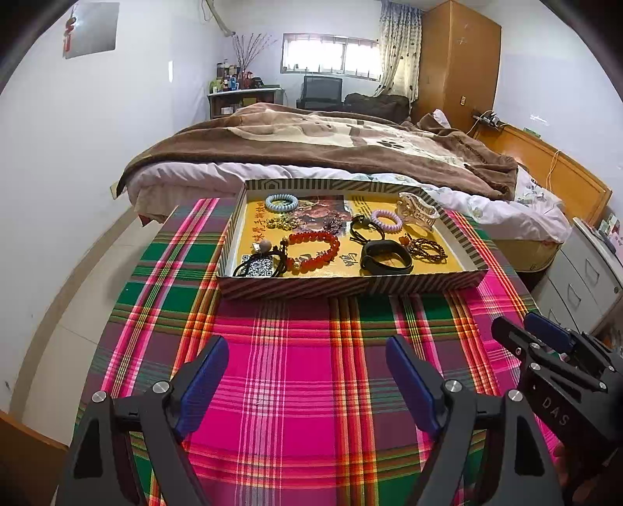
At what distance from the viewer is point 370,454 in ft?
0.451

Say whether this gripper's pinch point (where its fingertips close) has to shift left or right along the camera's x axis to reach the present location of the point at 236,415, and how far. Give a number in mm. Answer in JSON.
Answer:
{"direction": "left", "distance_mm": 56}

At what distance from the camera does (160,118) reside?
126.6 centimetres

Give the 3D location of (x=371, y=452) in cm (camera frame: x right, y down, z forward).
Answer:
(4.7, 13.6, 13.9)

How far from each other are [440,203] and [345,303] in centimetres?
54.8

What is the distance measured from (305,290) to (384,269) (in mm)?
95

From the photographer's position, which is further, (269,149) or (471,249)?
(269,149)

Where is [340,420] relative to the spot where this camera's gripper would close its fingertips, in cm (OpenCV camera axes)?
(2.4, 8.0, 2.9)

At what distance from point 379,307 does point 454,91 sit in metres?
2.277

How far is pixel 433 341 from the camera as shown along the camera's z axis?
0.212m

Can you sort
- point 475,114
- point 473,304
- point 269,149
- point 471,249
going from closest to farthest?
point 473,304 → point 471,249 → point 269,149 → point 475,114

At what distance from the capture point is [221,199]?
15.42 inches

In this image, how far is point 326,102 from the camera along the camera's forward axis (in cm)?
214.6

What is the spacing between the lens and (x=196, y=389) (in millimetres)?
75

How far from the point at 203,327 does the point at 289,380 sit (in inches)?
3.83

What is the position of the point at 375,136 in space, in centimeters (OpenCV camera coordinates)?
(36.9, -74.6, 113.0)

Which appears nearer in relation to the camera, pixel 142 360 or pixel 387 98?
pixel 142 360

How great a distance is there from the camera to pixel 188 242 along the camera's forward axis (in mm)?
303

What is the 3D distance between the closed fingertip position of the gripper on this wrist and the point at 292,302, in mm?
113

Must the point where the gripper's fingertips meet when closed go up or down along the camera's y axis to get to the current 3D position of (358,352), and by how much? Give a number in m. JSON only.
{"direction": "down", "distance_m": 0.038}

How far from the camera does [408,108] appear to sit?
78.63 inches

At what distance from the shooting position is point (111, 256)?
1.001 meters

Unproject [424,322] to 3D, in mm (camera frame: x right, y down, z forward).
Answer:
(123, 53, 230)

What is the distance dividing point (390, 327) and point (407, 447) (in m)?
0.119

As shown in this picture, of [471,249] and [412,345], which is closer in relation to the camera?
[412,345]

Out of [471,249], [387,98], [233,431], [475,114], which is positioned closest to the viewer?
[233,431]

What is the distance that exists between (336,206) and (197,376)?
13.68 inches
